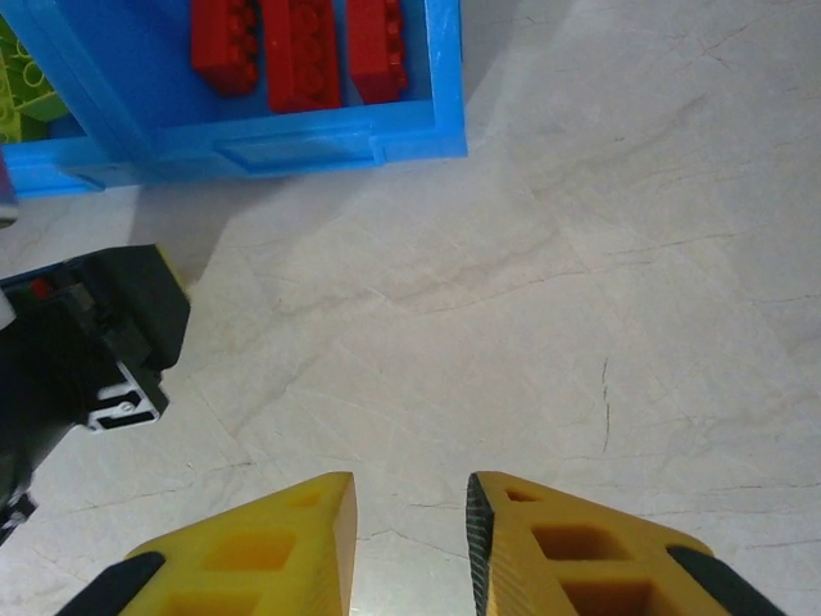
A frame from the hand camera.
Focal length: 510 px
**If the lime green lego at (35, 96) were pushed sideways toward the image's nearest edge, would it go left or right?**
left

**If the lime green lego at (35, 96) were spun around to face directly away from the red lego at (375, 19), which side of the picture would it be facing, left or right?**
left

